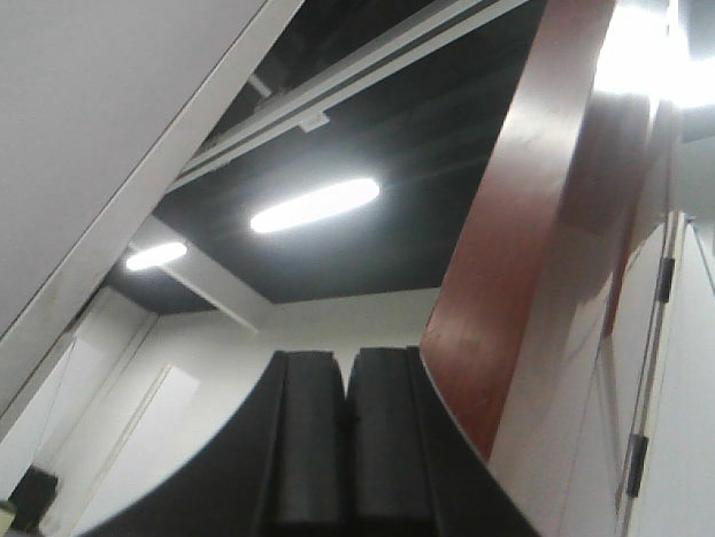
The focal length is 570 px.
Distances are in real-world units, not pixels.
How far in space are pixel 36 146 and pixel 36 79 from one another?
0.170ft

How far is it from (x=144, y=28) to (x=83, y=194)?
0.511 ft

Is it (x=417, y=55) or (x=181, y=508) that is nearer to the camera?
(x=181, y=508)

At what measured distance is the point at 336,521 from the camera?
0.073 m

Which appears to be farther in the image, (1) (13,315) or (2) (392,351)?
(1) (13,315)

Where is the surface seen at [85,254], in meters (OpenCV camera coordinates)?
(-0.237, -0.012, 0.494)

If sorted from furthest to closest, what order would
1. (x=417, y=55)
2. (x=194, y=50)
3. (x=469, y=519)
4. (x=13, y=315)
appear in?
(x=417, y=55) > (x=194, y=50) > (x=13, y=315) > (x=469, y=519)

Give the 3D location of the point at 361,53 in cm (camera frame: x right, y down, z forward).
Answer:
(1.4, -71.1, 185.4)

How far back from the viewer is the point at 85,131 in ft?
1.545

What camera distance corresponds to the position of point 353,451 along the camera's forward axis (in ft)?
0.274

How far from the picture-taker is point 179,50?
0.523 metres

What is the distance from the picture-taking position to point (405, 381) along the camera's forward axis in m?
0.098

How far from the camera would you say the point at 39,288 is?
1.541 feet

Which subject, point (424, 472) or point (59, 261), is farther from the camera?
point (59, 261)

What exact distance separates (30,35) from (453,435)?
464 mm

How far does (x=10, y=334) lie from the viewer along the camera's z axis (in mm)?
456

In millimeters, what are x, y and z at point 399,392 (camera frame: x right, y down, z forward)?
(7, 20, 95)

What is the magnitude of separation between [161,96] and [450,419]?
1.639ft

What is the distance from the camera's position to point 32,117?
436mm

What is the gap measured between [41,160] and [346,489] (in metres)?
0.467

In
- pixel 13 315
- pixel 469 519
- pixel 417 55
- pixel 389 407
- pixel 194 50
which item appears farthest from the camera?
pixel 417 55

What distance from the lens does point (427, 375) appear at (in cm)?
10.3
